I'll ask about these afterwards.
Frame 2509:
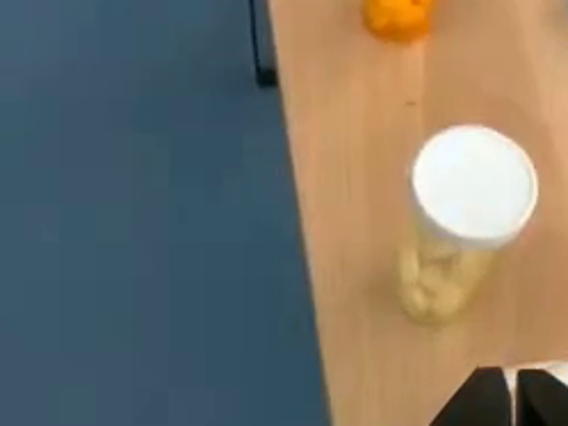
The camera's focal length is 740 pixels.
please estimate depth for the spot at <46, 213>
Its depth is about 0.384 m.
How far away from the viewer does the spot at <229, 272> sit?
The camera is 0.368 m from the spot at <229, 272>.
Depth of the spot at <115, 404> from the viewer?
0.341 m.
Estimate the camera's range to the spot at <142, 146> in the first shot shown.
It's 0.400 m away.
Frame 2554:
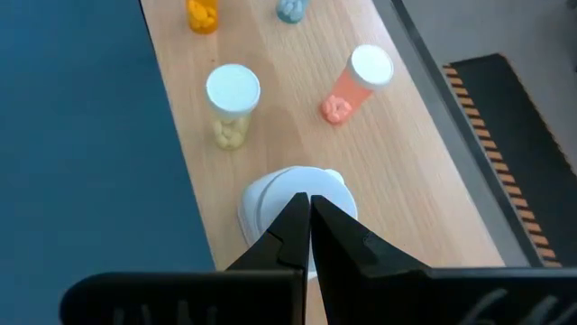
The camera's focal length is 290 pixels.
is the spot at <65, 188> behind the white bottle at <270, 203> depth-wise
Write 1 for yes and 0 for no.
1
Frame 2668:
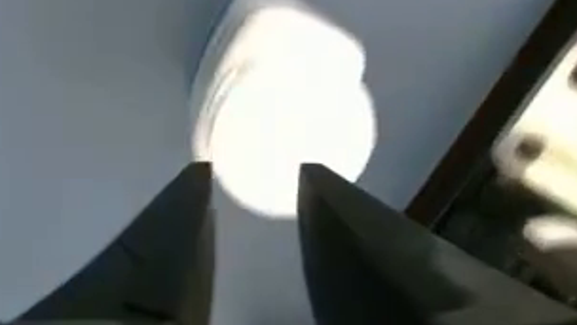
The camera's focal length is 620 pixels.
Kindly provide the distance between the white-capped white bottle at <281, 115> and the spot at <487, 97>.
Just about 0.130 m.
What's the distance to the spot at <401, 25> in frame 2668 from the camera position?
It's roughly 0.227 m from the lens.
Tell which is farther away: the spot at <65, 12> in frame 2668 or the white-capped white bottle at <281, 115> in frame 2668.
I'd go with the spot at <65, 12> in frame 2668.
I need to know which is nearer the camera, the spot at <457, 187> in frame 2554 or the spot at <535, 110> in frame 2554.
The spot at <457, 187> in frame 2554 is nearer.
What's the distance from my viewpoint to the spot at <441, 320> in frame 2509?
Somewhere near 0.197 m.
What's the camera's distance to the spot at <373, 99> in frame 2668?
It's 0.237 m away.
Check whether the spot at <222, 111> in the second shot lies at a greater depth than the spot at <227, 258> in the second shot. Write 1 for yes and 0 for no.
0
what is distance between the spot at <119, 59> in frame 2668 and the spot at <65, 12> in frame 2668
About 0.025 m.
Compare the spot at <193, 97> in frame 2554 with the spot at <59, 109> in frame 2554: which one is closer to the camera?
The nearer one is the spot at <193, 97> in frame 2554.
